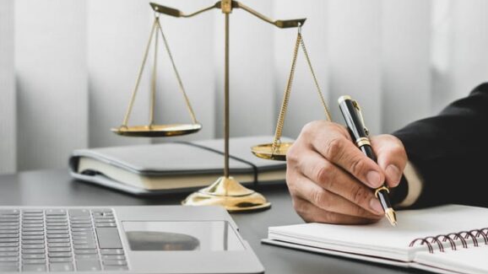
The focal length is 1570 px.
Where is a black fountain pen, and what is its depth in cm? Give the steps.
Position in the image: (365, 147)
Opposite edges: (344, 96), (394, 223)
Apparent span = sqrt((394 - 344)^2 + (223 - 96)^2) = 136 px
Real span: about 12.1 cm
Distance = focal length * real span / apparent span = 1570 * 12.1 / 136 = 139.7 cm
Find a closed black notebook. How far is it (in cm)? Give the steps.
Position in the image: (173, 165)
Opposite edges: (69, 169), (284, 163)
Apparent span = sqrt((284 - 69)^2 + (169 - 163)^2) = 215 px
Real span: about 22.0 cm
Distance = focal length * real span / apparent span = 1570 * 22.0 / 215 = 160.7 cm
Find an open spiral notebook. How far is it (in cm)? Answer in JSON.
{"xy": [463, 246], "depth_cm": 121.7}
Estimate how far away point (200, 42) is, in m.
2.034
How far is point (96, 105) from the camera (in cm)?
196.0
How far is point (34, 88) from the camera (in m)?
1.887
